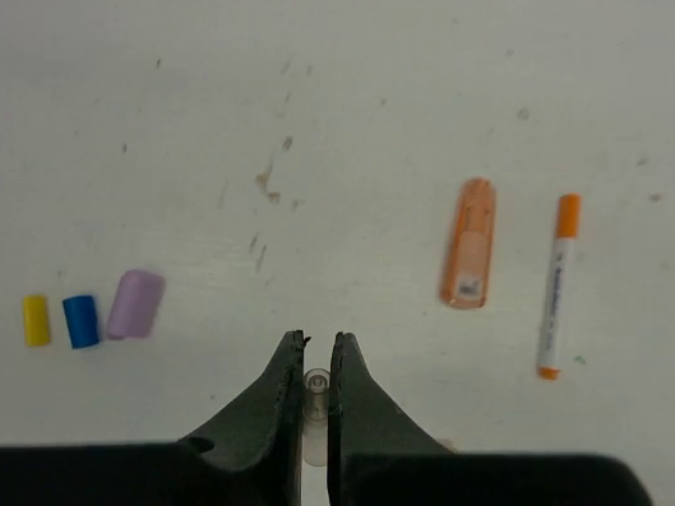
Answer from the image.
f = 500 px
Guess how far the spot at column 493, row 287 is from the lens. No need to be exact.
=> Looks like 13 inches.
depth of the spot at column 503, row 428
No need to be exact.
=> It's roughly 12 inches from the lens.
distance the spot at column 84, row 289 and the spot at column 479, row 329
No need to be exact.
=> ~10 inches
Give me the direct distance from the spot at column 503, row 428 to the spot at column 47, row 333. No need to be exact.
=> About 11 inches apart.
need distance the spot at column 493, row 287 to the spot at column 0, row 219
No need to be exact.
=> They're about 13 inches apart.
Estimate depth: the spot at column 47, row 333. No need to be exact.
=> About 12 inches.
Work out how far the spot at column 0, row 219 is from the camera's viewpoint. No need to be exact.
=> 13 inches.
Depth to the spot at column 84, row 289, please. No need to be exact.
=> I'd say 13 inches.
